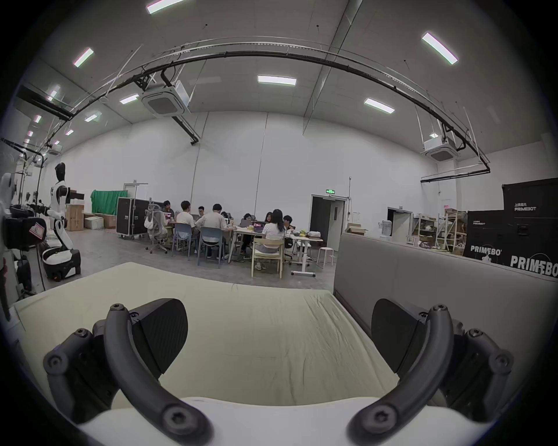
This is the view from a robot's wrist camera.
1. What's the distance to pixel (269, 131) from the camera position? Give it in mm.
6007 mm.
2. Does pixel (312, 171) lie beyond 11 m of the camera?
No.
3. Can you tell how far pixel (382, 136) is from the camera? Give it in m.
6.299 m.
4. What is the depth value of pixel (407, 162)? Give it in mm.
6571 mm.
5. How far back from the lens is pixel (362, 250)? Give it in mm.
913 mm.
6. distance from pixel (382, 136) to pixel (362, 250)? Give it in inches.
327.6 in.
